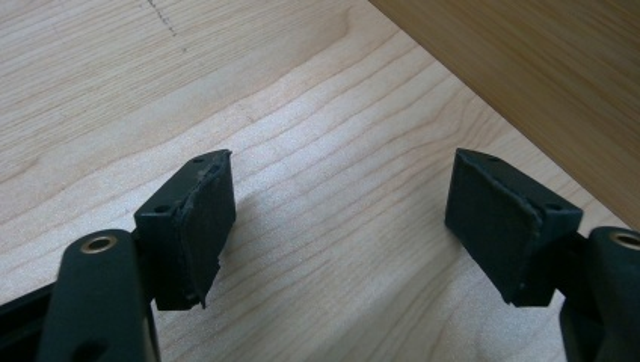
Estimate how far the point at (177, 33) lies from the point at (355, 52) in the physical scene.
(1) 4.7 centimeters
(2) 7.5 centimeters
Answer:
2
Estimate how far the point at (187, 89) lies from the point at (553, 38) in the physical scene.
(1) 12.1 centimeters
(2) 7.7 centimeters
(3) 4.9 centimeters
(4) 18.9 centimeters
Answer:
1
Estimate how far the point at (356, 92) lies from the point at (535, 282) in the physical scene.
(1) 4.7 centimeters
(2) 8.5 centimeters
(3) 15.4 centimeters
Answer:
2
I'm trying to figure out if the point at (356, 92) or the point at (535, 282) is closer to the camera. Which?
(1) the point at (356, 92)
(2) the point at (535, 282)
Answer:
2
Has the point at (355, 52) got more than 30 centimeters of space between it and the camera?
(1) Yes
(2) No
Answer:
2
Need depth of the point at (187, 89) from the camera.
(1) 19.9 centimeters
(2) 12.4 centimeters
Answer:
2
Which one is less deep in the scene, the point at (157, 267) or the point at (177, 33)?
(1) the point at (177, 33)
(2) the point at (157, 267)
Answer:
2
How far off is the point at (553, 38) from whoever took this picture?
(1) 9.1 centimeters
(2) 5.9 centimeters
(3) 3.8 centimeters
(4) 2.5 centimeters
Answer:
1
